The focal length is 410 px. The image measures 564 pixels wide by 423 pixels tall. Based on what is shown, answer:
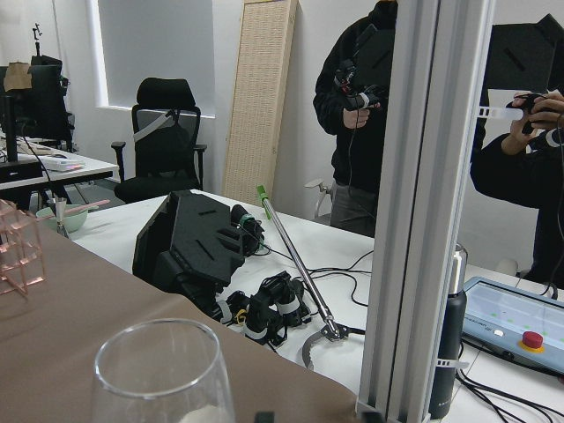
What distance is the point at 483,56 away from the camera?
0.29 metres

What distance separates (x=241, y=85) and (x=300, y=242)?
72.86 inches

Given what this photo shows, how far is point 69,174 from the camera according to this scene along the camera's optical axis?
1.89 meters

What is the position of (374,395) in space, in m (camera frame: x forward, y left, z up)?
(0.408, -0.092, -0.186)

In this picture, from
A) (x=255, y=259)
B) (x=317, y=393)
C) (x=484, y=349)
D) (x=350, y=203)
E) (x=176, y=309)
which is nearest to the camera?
(x=317, y=393)

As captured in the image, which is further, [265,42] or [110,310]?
[265,42]

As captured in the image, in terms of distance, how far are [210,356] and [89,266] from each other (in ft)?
1.99

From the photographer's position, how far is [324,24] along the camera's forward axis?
246.1 cm

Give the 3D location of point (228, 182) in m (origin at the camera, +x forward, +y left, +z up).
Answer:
(2.865, 0.383, 0.193)

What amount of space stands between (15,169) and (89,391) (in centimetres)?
162.8

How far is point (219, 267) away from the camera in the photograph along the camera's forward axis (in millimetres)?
756

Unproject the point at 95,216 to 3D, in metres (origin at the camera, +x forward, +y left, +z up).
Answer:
(1.315, 0.605, -0.020)

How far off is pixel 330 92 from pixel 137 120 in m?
2.17

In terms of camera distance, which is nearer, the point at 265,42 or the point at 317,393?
the point at 317,393

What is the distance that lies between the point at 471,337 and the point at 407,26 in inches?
23.86

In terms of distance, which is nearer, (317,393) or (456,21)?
(456,21)

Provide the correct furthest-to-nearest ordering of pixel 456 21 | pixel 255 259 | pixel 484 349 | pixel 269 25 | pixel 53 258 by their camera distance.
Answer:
pixel 269 25 → pixel 255 259 → pixel 53 258 → pixel 484 349 → pixel 456 21

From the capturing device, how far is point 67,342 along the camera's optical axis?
1.754 feet

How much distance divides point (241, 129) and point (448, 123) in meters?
2.54

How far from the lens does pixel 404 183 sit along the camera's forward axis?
33.0 cm

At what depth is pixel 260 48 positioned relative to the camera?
2622mm

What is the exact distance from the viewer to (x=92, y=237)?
1150 mm

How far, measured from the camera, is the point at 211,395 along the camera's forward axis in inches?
7.82
